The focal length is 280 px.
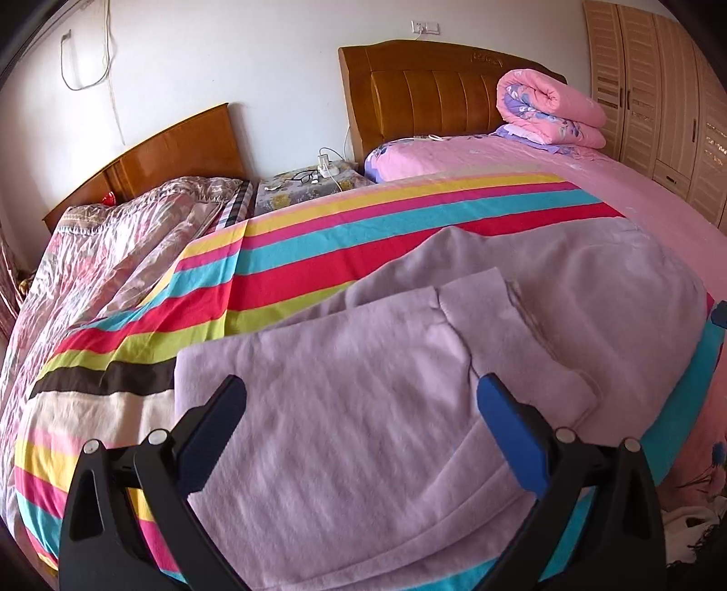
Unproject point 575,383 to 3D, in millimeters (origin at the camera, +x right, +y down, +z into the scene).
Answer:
(144, 58, 143)

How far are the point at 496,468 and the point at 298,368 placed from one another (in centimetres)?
15.2

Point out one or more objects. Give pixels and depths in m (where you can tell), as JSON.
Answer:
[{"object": "carved wooden headboard", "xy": [437, 91], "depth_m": 1.186}, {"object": "pink sheet", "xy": [627, 200]}, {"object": "lilac fleece pants", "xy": [364, 410], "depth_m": 0.174}, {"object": "bright striped cotton blanket", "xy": [318, 254], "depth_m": 0.346}, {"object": "rolled pink floral quilt", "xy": [546, 109], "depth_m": 0.934}]

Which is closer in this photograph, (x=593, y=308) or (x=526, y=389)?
(x=526, y=389)

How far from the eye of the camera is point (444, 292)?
8.32 inches

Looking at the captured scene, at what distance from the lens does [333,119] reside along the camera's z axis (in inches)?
51.74

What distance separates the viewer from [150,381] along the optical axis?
22.3 centimetres

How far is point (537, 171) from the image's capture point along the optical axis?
0.523 m

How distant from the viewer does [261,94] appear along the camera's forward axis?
43.73 inches

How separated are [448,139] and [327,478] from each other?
1.483 meters

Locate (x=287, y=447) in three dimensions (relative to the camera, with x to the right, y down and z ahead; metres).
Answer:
(-0.046, 0.093, 0.152)

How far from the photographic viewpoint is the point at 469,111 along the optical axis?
1.277 meters

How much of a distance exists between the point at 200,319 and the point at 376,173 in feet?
3.681

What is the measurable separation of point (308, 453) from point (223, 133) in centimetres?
152.8

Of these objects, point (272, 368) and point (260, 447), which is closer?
point (260, 447)

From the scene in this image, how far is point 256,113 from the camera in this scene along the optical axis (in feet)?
3.850

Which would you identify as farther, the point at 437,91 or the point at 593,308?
the point at 437,91

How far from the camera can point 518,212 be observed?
1.217 feet
